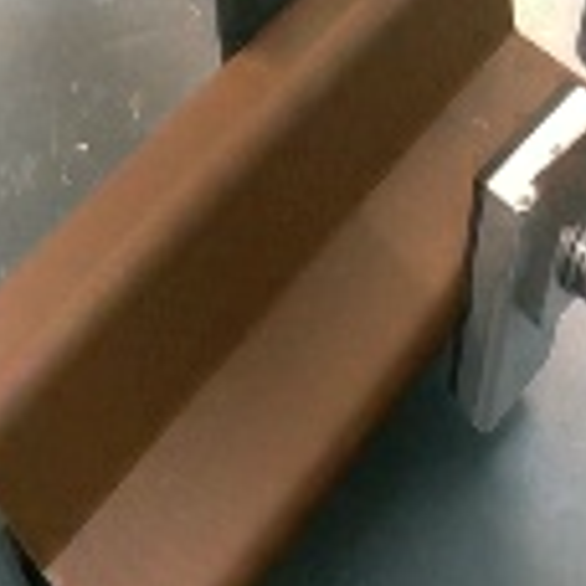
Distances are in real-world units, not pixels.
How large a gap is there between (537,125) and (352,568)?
0.200 feet

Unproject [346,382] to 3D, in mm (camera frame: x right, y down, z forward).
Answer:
(9, 11, 127)

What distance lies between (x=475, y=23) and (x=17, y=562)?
110 mm

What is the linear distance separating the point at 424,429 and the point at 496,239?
3.8 centimetres

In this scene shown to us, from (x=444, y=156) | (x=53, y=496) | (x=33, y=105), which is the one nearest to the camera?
(x=53, y=496)

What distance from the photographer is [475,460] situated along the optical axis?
0.460 ft

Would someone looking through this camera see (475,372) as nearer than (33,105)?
Yes

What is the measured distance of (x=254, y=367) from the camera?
0.132 meters

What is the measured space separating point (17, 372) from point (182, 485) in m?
0.027

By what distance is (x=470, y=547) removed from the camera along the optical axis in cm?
13.3

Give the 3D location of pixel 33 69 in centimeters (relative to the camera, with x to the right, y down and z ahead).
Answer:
(-6.1, -3.9, 19.6)

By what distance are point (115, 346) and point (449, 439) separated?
0.060m

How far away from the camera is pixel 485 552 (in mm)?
132

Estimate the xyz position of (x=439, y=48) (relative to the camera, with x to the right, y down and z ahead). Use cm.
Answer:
(2.7, -3.4, 15.1)

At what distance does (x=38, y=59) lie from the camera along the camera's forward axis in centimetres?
19.7

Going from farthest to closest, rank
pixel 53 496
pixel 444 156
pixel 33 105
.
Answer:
pixel 33 105
pixel 444 156
pixel 53 496

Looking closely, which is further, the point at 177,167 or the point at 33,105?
the point at 33,105

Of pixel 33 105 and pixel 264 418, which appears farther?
pixel 33 105

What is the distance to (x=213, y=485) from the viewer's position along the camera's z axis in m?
0.122

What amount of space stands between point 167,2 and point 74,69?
1.02 inches

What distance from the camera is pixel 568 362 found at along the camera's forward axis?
0.148 meters

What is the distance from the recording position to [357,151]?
0.143m

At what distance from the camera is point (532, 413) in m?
0.143
